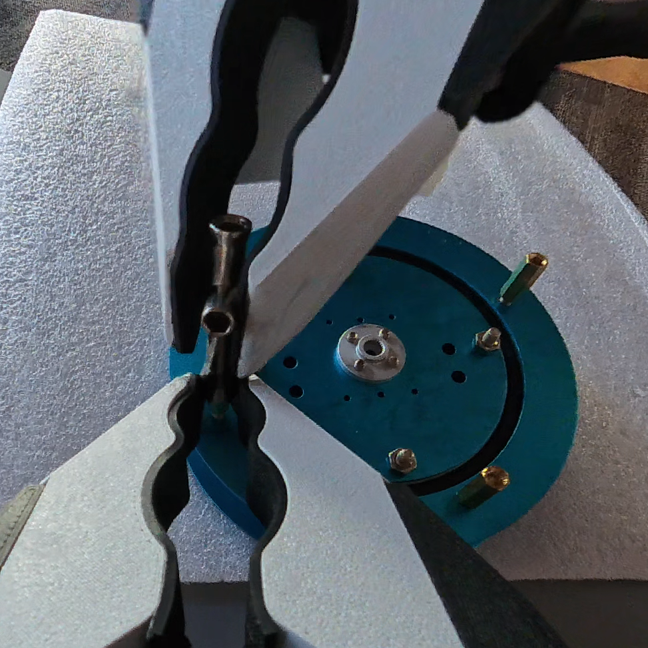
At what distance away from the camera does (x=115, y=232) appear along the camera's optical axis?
0.693 feet

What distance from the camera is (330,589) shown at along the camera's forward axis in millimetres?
71

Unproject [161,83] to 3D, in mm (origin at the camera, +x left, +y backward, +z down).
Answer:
(35, -118, -48)

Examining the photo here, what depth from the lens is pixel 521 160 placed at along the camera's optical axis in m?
0.29

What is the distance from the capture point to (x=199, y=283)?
0.13m

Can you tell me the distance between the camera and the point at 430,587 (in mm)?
74

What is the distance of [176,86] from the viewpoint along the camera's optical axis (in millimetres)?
117

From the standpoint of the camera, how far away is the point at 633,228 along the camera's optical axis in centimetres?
27.4

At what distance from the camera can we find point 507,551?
16.8 centimetres

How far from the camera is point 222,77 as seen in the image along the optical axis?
0.12 meters
